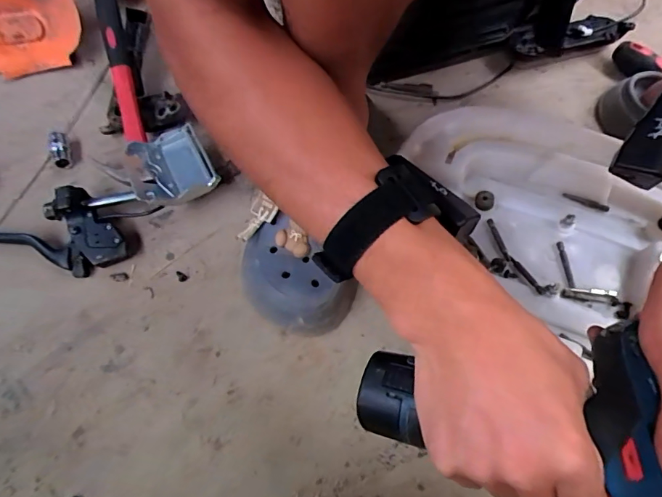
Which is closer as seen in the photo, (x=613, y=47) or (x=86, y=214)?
(x=86, y=214)

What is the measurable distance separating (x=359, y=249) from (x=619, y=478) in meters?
0.166

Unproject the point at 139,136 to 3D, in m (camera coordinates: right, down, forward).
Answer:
(-0.211, -0.123, 0.511)

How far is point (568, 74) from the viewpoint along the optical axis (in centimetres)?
56.9

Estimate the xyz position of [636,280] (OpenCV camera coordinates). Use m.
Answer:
(0.297, 0.031, 0.432)

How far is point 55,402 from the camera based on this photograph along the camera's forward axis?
415mm

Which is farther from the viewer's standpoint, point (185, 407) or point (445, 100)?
point (445, 100)

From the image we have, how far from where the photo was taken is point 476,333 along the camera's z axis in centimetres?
22.1

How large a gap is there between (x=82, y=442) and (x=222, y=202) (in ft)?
0.843

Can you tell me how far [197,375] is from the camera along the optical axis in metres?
0.422

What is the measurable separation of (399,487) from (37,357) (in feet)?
1.140

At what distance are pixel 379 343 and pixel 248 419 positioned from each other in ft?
0.450

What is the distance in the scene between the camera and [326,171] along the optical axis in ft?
0.778

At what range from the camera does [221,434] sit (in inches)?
15.76

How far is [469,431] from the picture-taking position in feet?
0.701

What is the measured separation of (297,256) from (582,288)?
27.9cm

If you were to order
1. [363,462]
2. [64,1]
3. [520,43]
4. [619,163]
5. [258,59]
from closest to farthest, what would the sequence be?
[258,59], [619,163], [363,462], [520,43], [64,1]

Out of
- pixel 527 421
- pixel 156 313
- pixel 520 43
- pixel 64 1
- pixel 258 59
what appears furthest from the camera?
pixel 64 1

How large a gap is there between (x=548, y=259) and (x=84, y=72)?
1.979 feet

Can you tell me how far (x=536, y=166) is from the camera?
0.480m

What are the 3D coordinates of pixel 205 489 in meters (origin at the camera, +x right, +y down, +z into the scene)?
(-0.104, 0.200, 0.382)

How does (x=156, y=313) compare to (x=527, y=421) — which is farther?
(x=156, y=313)

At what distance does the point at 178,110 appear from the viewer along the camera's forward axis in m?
0.539
